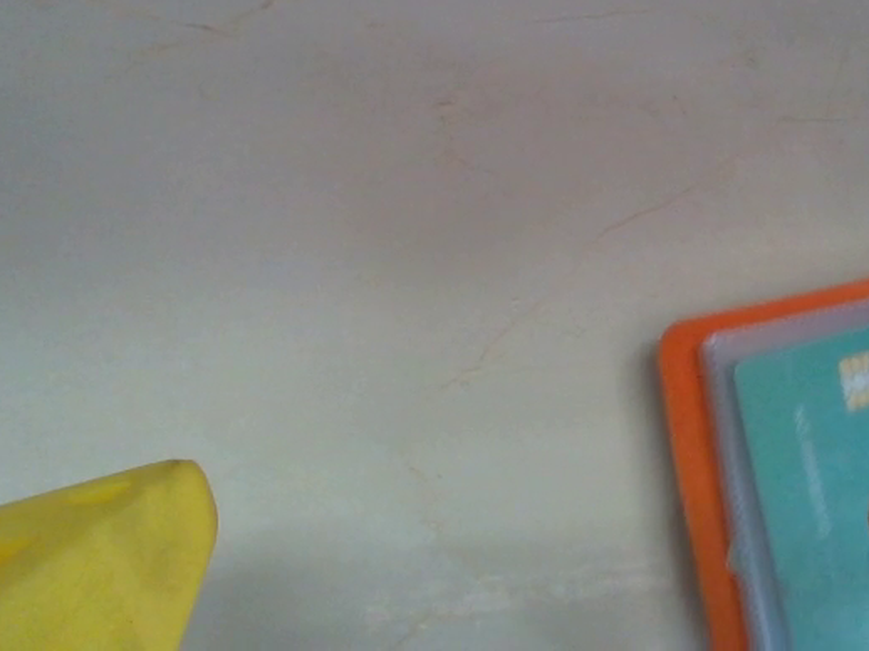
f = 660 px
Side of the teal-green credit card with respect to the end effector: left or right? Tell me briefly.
Right.
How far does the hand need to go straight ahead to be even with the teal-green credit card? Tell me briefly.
48 millimetres from the fingertips.
